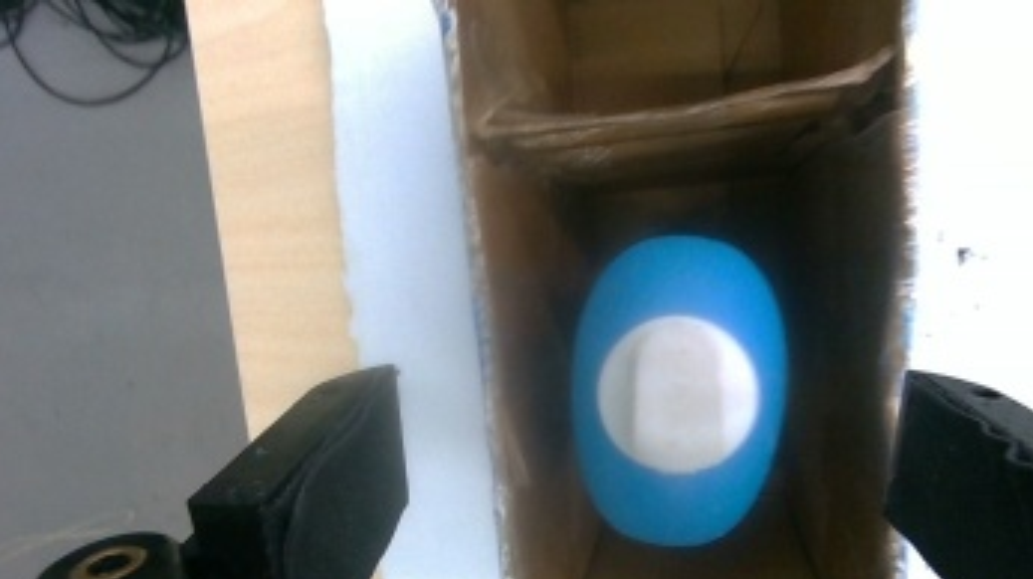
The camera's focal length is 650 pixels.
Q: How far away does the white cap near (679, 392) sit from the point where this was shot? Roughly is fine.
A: It's 14 centimetres away.
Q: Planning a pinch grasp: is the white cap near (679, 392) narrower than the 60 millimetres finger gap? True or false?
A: true
